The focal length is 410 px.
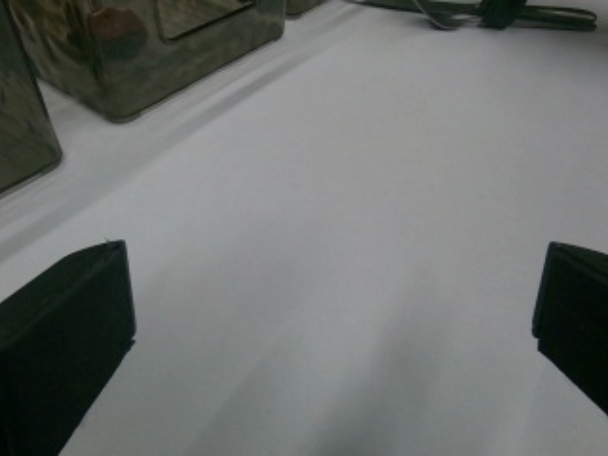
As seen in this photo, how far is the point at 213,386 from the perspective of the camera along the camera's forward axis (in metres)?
0.133

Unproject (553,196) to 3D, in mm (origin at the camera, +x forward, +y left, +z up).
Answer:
(215, -130, 16)

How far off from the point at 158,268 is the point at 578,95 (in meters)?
0.300

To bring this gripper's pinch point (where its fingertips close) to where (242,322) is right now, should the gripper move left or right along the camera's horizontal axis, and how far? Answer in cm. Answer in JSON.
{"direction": "left", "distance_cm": 3.0}

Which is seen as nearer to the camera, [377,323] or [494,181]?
[377,323]

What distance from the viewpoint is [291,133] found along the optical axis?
0.745 feet

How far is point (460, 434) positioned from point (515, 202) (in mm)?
125

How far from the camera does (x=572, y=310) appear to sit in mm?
75

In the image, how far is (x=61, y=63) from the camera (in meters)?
0.203

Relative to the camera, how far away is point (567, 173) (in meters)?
0.230

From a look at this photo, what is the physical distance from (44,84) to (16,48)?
0.298ft

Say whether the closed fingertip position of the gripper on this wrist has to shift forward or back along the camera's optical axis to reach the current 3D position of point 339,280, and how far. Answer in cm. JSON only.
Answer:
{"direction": "forward", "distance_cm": 5.3}

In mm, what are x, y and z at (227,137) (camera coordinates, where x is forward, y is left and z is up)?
(219, 41, 48)

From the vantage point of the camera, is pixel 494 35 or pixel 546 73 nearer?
pixel 546 73

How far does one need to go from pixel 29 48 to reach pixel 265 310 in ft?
0.626

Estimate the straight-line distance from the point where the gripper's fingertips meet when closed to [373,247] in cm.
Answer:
6.9

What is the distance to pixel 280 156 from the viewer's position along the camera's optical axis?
213 millimetres

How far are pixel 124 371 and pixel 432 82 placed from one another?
254 millimetres

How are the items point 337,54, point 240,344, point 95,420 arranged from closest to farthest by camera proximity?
point 95,420, point 240,344, point 337,54

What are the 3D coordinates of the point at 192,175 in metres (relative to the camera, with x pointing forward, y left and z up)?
(0.197, 0.053, 0.025)

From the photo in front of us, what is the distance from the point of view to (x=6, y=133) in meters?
0.162

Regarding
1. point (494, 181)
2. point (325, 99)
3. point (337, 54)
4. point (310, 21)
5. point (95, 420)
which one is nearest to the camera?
point (95, 420)

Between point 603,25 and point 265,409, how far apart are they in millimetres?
449

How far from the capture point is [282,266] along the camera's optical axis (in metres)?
0.167

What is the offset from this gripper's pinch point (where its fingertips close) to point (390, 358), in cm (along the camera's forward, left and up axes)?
(3.3, -2.3, -3.8)

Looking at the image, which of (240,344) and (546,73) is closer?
(240,344)

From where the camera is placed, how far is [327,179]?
20.5 centimetres
